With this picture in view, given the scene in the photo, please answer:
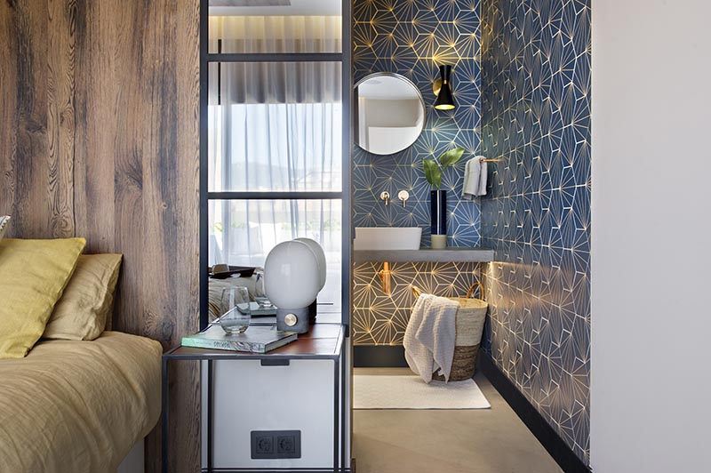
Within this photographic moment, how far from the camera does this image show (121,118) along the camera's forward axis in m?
2.01

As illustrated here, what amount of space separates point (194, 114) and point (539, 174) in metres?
1.68

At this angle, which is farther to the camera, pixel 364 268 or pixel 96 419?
pixel 364 268

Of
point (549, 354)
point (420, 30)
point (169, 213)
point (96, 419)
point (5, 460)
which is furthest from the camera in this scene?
point (420, 30)

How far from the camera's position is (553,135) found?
2496mm

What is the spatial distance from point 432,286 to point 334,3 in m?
2.43

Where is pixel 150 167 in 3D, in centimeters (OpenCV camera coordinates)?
(-77, -26, 202)

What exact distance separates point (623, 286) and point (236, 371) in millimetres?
1417

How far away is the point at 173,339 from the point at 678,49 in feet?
6.28

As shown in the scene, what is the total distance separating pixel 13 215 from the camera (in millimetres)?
2014

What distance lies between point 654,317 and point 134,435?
1612 millimetres

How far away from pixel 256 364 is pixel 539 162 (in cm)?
169

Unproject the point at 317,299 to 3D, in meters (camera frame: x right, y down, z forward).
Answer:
(-0.15, 0.24, 2.08)

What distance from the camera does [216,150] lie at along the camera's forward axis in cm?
204

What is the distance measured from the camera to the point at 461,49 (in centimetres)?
396

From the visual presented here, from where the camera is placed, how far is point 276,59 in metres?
2.04

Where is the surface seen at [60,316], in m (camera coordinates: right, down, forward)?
(-0.93, 0.25, 1.70)

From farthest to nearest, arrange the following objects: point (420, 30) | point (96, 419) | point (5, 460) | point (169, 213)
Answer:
1. point (420, 30)
2. point (169, 213)
3. point (96, 419)
4. point (5, 460)

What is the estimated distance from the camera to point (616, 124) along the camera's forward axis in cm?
189

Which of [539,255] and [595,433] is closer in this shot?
[595,433]

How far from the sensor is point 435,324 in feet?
11.6

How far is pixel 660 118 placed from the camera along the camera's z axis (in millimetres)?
1611

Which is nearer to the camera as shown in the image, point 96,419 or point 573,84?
point 96,419
